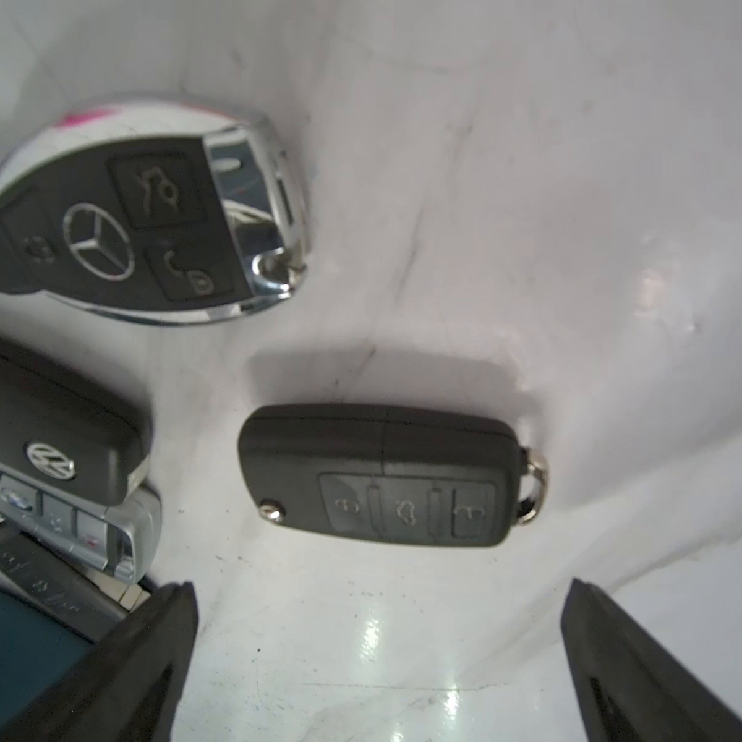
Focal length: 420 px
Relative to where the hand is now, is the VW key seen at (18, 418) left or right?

Left, no doubt.

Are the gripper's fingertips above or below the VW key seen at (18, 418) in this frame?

The gripper's fingertips appear below the VW key seen at (18, 418) in the frame.

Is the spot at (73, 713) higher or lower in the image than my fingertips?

The spot at (73, 713) is lower in the image.

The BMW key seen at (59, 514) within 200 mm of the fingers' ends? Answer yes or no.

Yes.

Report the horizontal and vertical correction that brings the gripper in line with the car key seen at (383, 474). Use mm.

Correction is 0 mm left and 31 mm up.

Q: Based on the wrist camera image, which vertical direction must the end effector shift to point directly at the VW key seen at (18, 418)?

Shift up, then it points at the VW key seen at (18, 418).

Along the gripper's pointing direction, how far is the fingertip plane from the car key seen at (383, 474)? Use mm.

6 mm or so.

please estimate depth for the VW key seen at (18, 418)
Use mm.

The depth is 99 mm.

